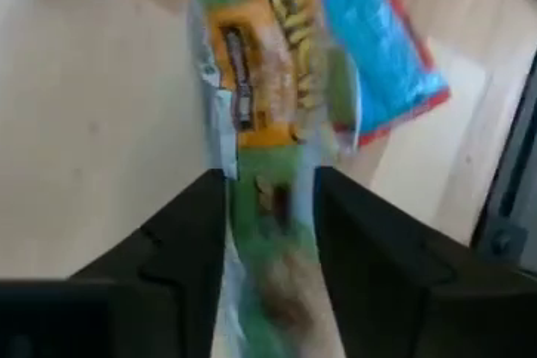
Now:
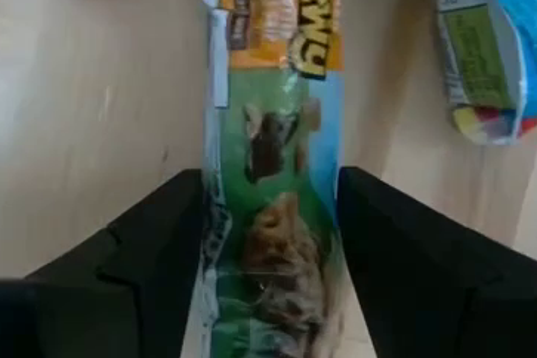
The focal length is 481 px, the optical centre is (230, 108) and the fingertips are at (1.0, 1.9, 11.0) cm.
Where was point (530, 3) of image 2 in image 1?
[371, 51]
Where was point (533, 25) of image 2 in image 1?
[371, 67]
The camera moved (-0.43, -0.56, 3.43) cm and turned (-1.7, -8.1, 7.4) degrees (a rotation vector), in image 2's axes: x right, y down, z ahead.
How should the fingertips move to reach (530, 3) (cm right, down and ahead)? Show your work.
In image 1: (371, 51)
Lens distortion: small
With the camera's turn undone = (371, 51) rotated by (1.7, 8.1, -7.4) degrees = (439, 10)
Parallax in x = 439 - 530 = -91 px
Pixels from centre = 439 - 230 = 209 px
Depth = (focal length * move right - pixels from centre * move ahead) / parallax = (481 * (-0.43) - 209 * 3.43) / (-91) = (-206.83 - 716.87) / (-91) = -923.7 / (-91) = 10.2 cm
Right of the camera = (x - centre x) * depth / focal length = (530 - 230) * 10.2 / 481 = 6.4 cm
Down from the camera = (y - centre y) * depth / focal length = (3 - 108) * 10.2 / 481 = -2.2 cm
From the fingertips = (right, down, depth) - fingertips = (6.4, -2.2, 10.2) - (1.0, 1.9, 11.0) = (5.4, -4.1, -0.8) cm
Between the fingers? no
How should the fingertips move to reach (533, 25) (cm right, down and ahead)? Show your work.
In image 1: (371, 67)
Lens distortion: small
With the camera's turn undone = (371, 67) rotated by (1.7, 8.1, -7.4) degrees = (441, 27)
Parallax in x = 441 - 533 = -92 px
Pixels from centre = 441 - 230 = 211 px
Depth = (focal length * move right - pixels from centre * move ahead) / parallax = (481 * (-0.43) - 211 * 3.43) / (-92) = (-206.83 - 723.73) / (-92) = -930.56 / (-92) = 10.1 cm
Right of the camera = (x - centre x) * depth / focal length = (533 - 230) * 10.1 / 481 = 6.4 cm
Down from the camera = (y - centre y) * depth / focal length = (25 - 108) * 10.1 / 481 = -1.7 cm
From the fingertips = (right, down, depth) - fingertips = (6.4, -1.7, 10.1) - (1.0, 1.9, 11.0) = (5.4, -3.6, -0.9) cm
Between the fingers? no
